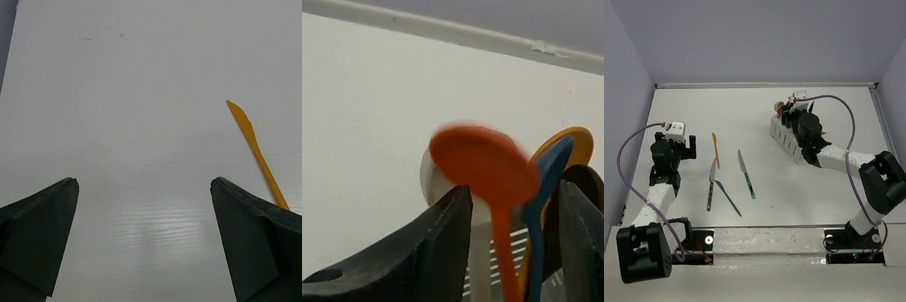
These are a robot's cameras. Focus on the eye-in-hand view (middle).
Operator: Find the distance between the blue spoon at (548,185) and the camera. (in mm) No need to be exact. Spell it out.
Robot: One hundred eighty millimetres.
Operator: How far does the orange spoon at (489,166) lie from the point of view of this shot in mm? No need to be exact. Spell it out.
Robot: One hundred sixty-two millimetres.
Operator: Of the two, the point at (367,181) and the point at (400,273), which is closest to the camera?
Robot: The point at (400,273).
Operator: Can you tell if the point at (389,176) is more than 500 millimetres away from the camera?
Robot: No.
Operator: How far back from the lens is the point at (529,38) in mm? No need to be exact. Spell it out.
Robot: Five hundred six millimetres.
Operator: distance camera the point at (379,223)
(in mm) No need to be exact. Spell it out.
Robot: Three hundred sixty millimetres.
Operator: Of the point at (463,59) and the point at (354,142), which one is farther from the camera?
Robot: The point at (463,59).
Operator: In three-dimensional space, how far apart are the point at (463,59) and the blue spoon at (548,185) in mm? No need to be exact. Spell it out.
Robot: Three hundred sixteen millimetres.
